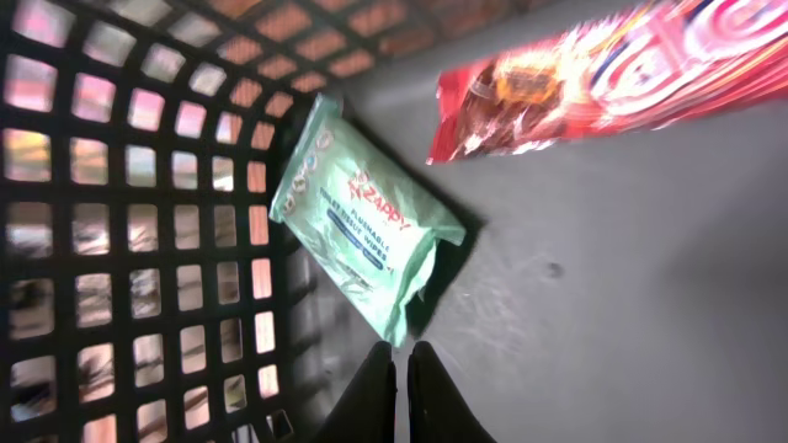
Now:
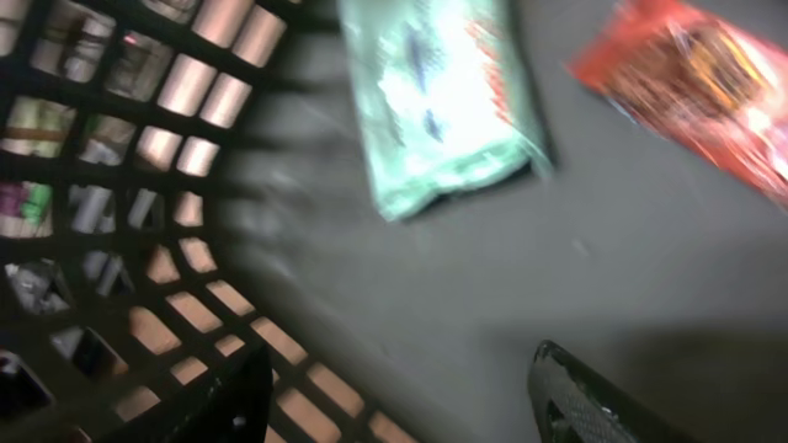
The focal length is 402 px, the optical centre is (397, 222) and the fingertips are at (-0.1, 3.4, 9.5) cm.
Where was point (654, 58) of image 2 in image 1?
[476, 111]
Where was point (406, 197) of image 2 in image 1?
[399, 322]
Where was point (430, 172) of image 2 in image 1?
[398, 294]
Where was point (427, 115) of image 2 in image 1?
[371, 257]
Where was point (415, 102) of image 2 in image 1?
[359, 255]
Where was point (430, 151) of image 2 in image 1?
[387, 279]
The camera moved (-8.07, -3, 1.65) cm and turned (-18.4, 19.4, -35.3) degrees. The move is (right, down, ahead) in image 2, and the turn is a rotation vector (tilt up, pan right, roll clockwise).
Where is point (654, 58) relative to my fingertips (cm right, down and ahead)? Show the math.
Match in image 1: (476, 111)
Lens distortion: small
Without the rotation = (476, 111) rotated by (18.4, -19.4, 35.3) degrees = (443, 3)
Disparity in x = 443 - 654 = -211 px
Pixels from centre = 443 - 397 = 46 px
Depth = (focal length · move right - pixels from centre · move ahead) / disparity = (402 · (-8.07) - 46 · 1.65) / (-211) = (-3244.14 - 75.9) / (-211) = -3320.04 / (-211) = 15.7 cm
Right of the camera ≈ 10.2 cm
Down from the camera ≈ -6.5 cm
Offset = (right, down, depth) - fingertips = (10.2, -6.5, 15.7) - (-0.1, 3.4, 9.5) = (10.3, -9.9, 6.2) cm
Would the fingertips close on that exact spot? no
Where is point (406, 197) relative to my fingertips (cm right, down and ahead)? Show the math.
Match in image 1: (399, 322)
Lens distortion: small
Without the rotation = (399, 322) rotated by (18.4, -19.4, 35.3) degrees = (244, 139)
Disparity in x = 244 - 406 = -162 px
Pixels from centre = 244 - 397 = -153 px
Depth = (focal length · move right - pixels from centre · move ahead) / disparity = (402 · (-8.07) - (-153) · 1.65) / (-162) = (-3244.14 - (-252.45)) / (-162) = -2991.69 / (-162) = 18.5 cm
Right of the camera = (x - centre x) · depth / focal length = (406 - 397) · 18.5 / 402 = 0.4 cm
Down from the camera = (y - centre y) · depth / focal length = (197 - 222) · 18.5 / 402 = -1.2 cm
Offset = (right, down, depth) - fingertips = (0.4, -1.2, 18.5) - (-0.1, 3.4, 9.5) = (0.5, -4.6, 9.0) cm
Would the fingertips close on that exact spot? no
